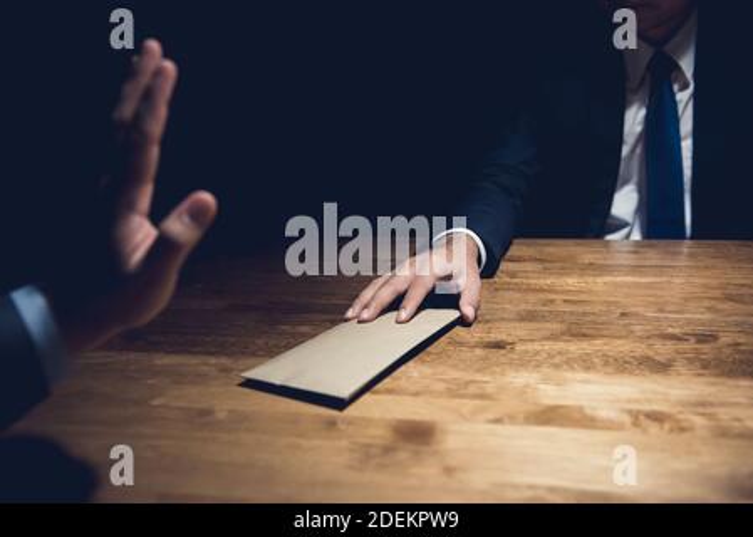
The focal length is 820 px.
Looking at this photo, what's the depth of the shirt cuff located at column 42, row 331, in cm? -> 59.2 cm
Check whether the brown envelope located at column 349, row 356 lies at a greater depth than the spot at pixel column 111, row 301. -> Yes
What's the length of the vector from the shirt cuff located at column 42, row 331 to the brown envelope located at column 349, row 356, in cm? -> 26.3 cm
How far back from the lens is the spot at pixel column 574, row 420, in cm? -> 63.9 cm
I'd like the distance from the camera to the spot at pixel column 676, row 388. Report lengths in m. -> 0.681 m
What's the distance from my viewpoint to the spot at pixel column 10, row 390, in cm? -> 58.8 cm
